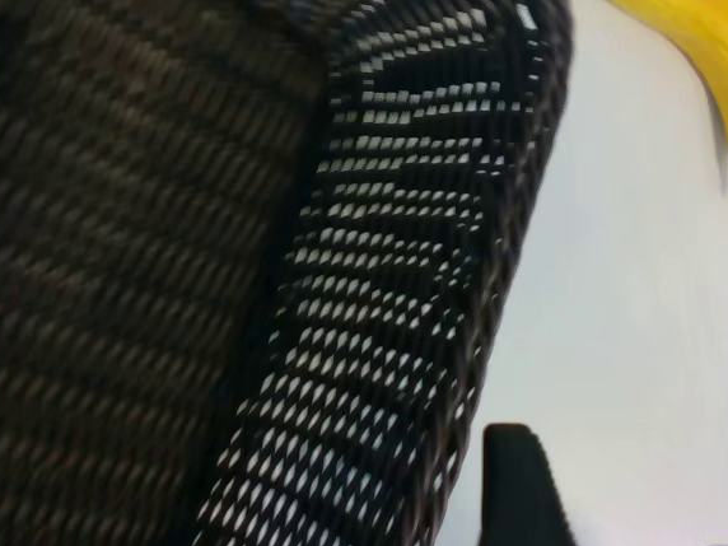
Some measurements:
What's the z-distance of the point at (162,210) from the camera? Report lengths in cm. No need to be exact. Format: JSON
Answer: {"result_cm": 19}
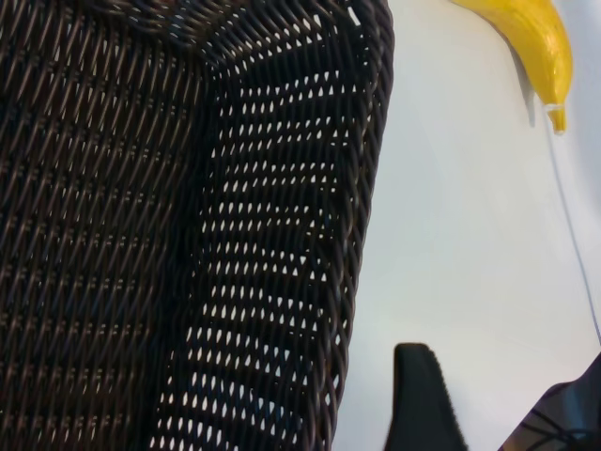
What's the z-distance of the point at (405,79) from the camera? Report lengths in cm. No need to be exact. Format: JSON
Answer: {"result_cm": 28}
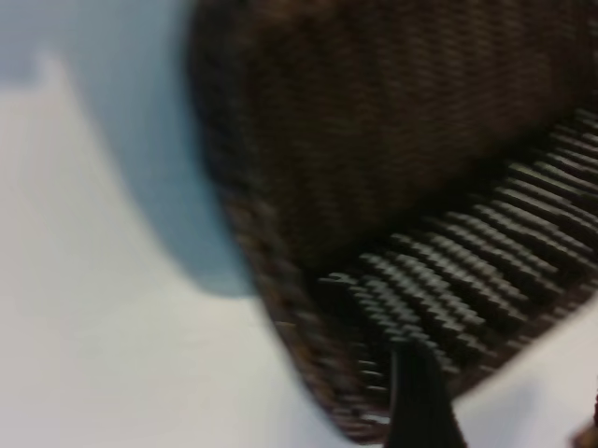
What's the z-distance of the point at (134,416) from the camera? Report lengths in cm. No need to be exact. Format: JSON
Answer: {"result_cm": 18}
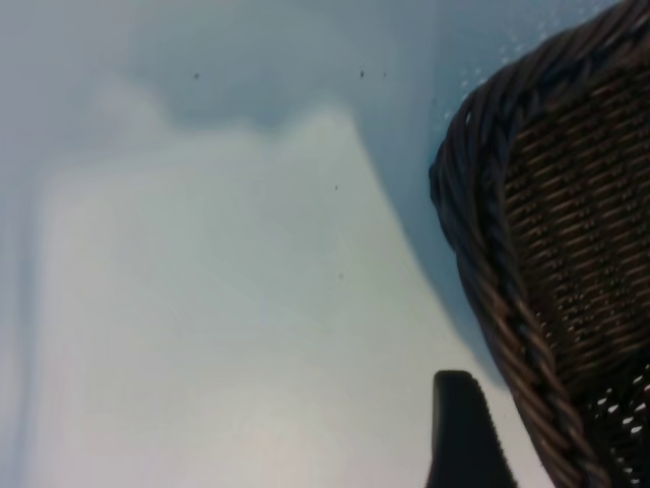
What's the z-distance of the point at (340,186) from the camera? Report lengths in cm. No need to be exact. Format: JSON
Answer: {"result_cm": 24}
